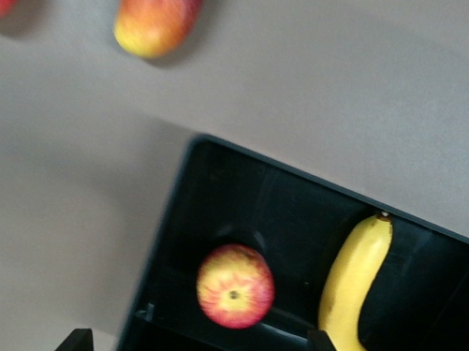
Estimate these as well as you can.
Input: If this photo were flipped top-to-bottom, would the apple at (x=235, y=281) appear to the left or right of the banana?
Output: Left.
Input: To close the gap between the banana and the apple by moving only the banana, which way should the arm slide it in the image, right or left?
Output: Left.
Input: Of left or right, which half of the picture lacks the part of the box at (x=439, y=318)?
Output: Left.
